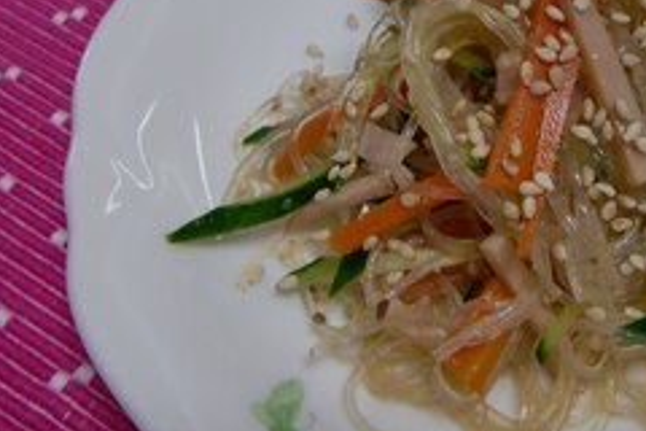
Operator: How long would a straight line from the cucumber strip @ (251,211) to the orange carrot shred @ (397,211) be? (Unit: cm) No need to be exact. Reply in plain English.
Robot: distance from the cucumber strip @ (251,211) to the orange carrot shred @ (397,211) is roughly 3 cm
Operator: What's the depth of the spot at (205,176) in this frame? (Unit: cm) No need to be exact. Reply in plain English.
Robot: By my estimate, the spot at (205,176) is 34 cm from the camera.
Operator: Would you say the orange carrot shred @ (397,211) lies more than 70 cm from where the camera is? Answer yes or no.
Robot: No
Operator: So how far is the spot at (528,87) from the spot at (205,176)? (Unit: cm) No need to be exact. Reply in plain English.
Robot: The actual distance between the spot at (528,87) and the spot at (205,176) is close to 8 cm.
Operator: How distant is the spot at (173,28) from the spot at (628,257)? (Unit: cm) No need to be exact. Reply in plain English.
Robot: The distance of the spot at (628,257) from the spot at (173,28) is about 11 cm.
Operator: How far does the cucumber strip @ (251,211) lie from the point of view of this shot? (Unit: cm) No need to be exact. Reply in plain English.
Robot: The range from the camera to the cucumber strip @ (251,211) is 32 cm.
